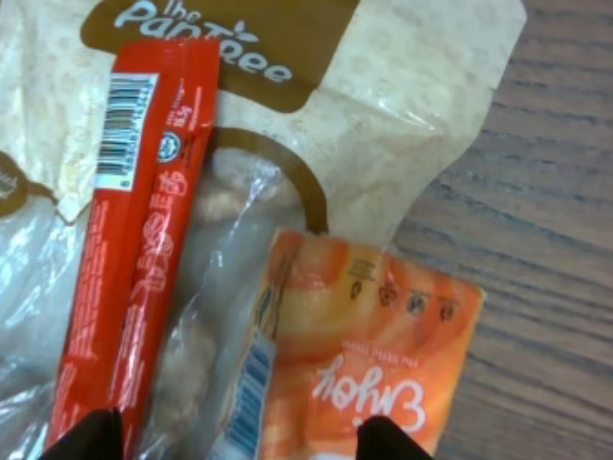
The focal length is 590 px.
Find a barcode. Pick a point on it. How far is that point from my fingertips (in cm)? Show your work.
Where the fingertips would meet: pixel (243, 445), depth ≈ 9.5 cm
Barcode: pixel (134, 84), depth ≈ 15.5 cm
Ahead = object depth - fingertip depth = 15.5 - 9.5 = 6.0 cm
Right of the fingertips ≈ -2.9 cm
Down from the fingertips ≈ -7.2 cm
Distance = √(ahead² + right² + down²) = √(6.0² + (-2.9)² + (-7.2)²) = 9.8 cm
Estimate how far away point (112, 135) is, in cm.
15.3
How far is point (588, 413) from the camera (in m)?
0.160
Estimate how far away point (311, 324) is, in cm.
13.7
